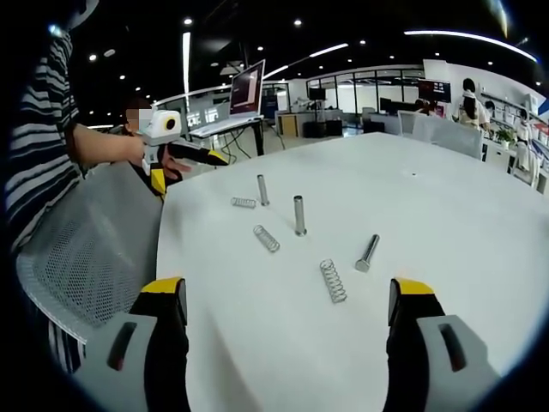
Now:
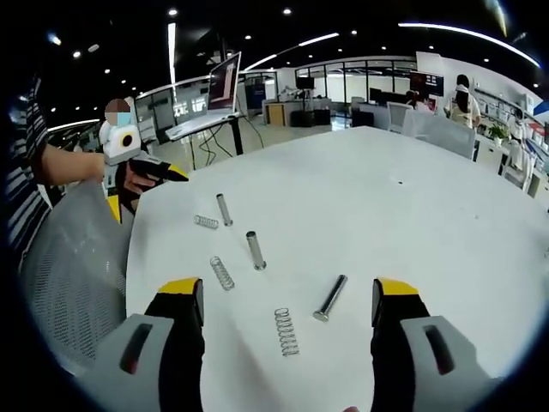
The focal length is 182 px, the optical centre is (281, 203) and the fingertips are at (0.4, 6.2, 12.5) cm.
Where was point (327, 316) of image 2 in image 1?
[369, 263]
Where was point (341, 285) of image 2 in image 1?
[375, 241]
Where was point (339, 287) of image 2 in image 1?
[374, 242]
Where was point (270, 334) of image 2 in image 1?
[318, 285]
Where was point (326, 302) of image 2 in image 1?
[366, 253]
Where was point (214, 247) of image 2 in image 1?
[254, 221]
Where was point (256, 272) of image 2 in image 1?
[297, 237]
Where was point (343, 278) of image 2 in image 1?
[376, 237]
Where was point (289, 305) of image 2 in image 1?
[332, 258]
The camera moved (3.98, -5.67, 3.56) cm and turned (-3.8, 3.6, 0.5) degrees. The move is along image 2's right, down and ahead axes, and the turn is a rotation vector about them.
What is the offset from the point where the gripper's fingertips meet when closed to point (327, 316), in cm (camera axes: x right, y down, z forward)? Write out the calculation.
Same point in image 1: (369, 263)
Lens distortion: too large to triangulate
Estimated depth: about 15.2 cm
Right of the camera: about 4.6 cm
Down from the camera: about 11.3 cm
From the fingertips = (right, down, depth) - fingertips = (4.6, 11.3, 15.2) - (0.4, 6.2, 12.5) = (4.2, 5.1, 2.7) cm
Is that point where the fingertips would close? no
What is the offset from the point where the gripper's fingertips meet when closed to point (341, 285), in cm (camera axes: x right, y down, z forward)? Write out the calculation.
Same point in image 1: (375, 241)
Lens distortion: too large to triangulate
Estimated depth: about 18.1 cm
Right of the camera: about 6.8 cm
Down from the camera: about 9.2 cm
From the fingertips = (right, down, depth) - fingertips = (6.8, 9.2, 18.1) - (0.4, 6.2, 12.5) = (6.4, 3.0, 5.6) cm
Is that point where the fingertips would close? no
